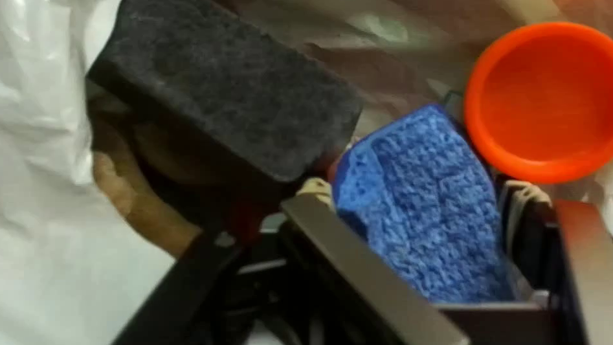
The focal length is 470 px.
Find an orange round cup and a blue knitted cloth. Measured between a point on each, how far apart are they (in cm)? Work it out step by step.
Orange round cup: at (553, 100), depth: about 15.3 cm
Blue knitted cloth: at (428, 195), depth: about 14.8 cm
Offset across the image: about 5.1 cm
Depth offset = 15.3 - 14.8 = 0.5 cm
Distance = sqrt(offset across the image^2 + depth offset^2) = sqrt(5.1^2 + 0.5^2) = 5.1 cm
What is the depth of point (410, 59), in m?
0.211
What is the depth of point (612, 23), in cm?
18.5
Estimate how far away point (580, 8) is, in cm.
18.6
